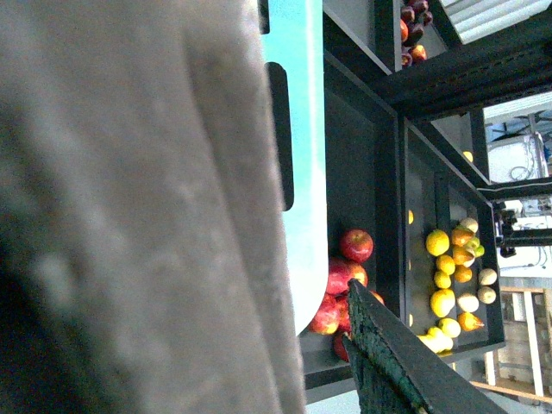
**Question:** What's the camera depth reading for pixel (435, 370), in centimeters? Reply in plain English.
**Answer:** Estimated at 6.5 cm.

**Question:** Estimate how far from the lens pixel (53, 13) is. Use centimeters. Reply in plain English.
**Answer:** The camera is 5.0 cm from pixel (53, 13).

**Question:** I'd like the distance from the camera to pixel (408, 388). Use centimeters. Reply in plain English.
**Answer:** It's roughly 6.4 cm from the lens.

**Question:** Estimate the distance between the camera and pixel (435, 391). Use centimeters. Reply in plain English.
**Answer:** Roughly 6.1 cm.

